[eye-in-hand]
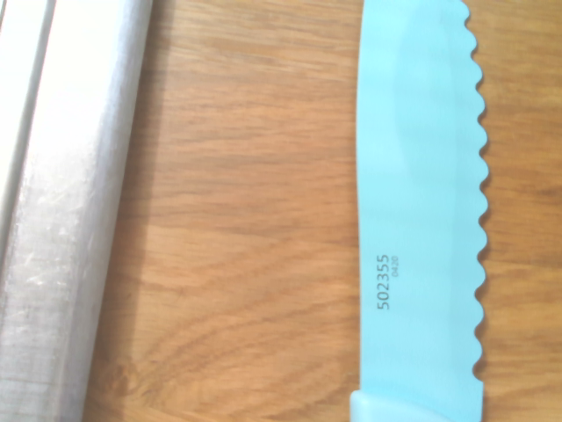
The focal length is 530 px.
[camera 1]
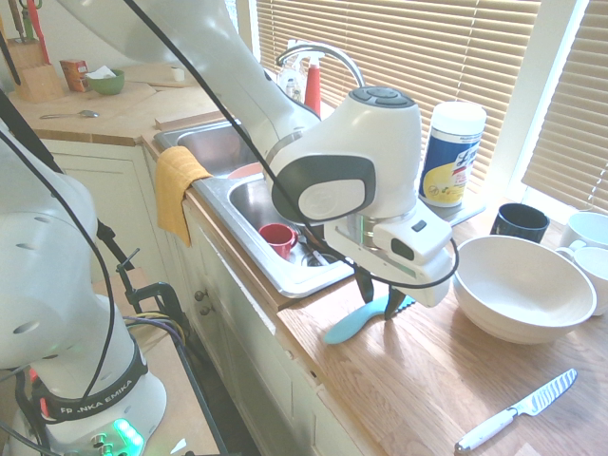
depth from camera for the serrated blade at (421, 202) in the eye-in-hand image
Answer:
15.1 centimeters
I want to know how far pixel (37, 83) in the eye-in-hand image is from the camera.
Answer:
14.7 centimeters
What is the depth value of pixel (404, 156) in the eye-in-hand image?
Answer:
15.3 centimeters
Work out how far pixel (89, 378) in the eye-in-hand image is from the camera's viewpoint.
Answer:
14.4 centimeters
